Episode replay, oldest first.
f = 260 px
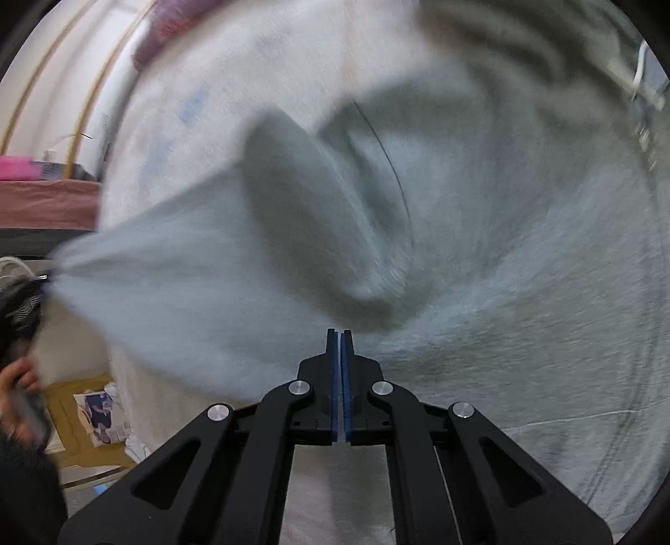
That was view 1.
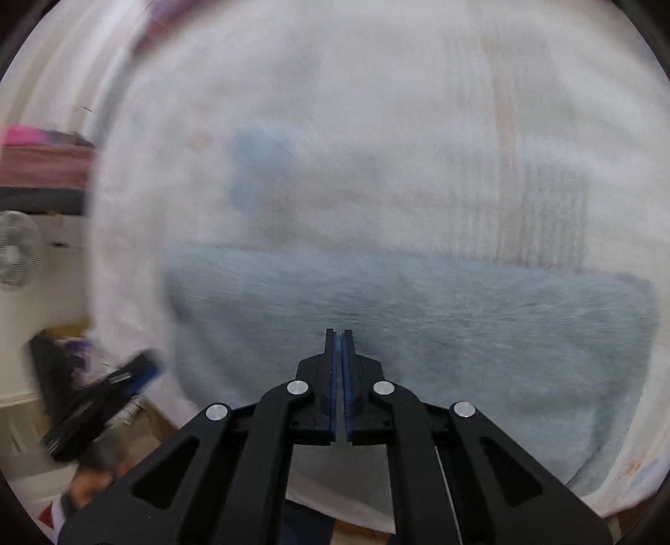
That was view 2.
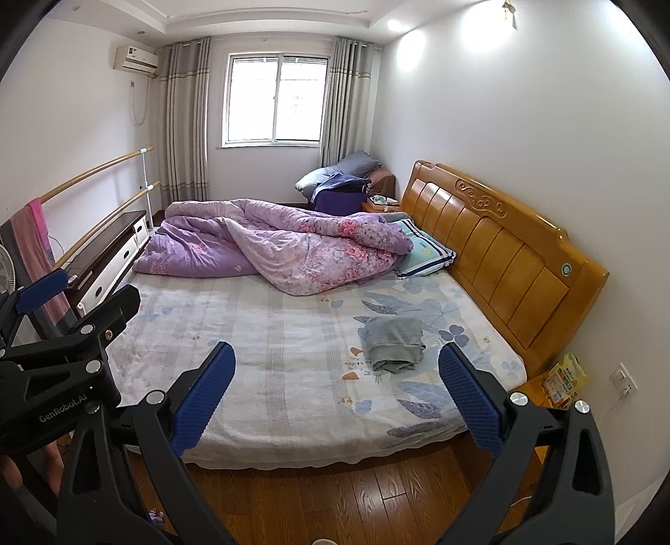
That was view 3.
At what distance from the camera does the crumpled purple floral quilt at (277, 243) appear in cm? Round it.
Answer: roughly 142 cm
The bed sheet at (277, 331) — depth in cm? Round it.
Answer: roughly 107 cm
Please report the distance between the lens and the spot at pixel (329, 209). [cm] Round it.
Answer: roughly 270 cm
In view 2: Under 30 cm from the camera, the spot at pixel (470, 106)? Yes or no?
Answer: yes
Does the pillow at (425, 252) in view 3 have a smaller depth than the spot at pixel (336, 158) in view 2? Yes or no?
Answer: no
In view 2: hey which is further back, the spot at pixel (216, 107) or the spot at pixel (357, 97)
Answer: the spot at pixel (216, 107)
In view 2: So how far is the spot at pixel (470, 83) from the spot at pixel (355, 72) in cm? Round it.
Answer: roughly 9 cm
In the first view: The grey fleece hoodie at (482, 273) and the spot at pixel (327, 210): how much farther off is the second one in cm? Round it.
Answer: roughly 4 cm
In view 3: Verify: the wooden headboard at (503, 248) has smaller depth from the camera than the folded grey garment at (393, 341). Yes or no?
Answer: no
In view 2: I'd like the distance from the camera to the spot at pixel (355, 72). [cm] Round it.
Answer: roughly 17 cm
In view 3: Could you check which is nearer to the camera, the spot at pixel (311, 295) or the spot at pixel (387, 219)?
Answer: the spot at pixel (311, 295)
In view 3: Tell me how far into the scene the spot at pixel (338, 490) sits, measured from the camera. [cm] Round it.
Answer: roughly 89 cm
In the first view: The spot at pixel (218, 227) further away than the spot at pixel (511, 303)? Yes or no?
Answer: yes
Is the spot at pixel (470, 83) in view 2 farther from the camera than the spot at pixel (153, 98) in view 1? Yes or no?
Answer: no
